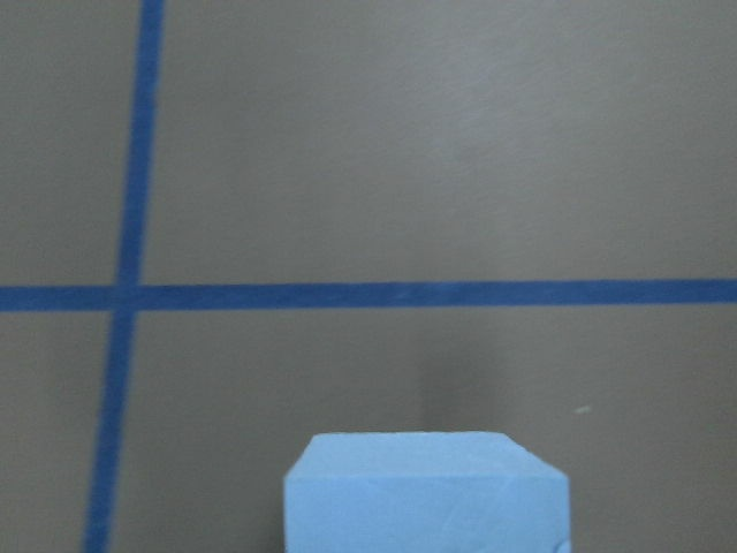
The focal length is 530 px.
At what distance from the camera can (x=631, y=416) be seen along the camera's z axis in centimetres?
20.7

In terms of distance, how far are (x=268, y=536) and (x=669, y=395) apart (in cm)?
16.4

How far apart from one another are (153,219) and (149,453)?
3.60 inches

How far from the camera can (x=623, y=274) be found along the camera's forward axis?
215 millimetres

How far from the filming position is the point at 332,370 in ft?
0.68

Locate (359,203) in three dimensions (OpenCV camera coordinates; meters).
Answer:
(-0.004, -0.029, 0.218)

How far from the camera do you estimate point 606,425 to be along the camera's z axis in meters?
0.21

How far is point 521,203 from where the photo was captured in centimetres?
21.9

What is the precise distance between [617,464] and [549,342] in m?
0.05

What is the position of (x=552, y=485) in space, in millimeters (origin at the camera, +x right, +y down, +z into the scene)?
(38, 44, 111)

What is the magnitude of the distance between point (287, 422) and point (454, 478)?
4.18 inches

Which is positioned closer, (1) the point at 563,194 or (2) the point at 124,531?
(2) the point at 124,531

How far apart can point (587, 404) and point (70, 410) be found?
7.87 inches

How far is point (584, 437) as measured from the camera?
0.21m

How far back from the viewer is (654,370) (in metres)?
0.21

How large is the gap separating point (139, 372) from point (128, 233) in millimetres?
56

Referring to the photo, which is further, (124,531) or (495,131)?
(495,131)

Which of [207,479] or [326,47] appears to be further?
[326,47]

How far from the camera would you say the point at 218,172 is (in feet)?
0.72

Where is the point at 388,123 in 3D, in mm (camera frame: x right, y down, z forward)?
(8, -63, 224)

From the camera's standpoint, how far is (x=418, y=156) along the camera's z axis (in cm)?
22.2
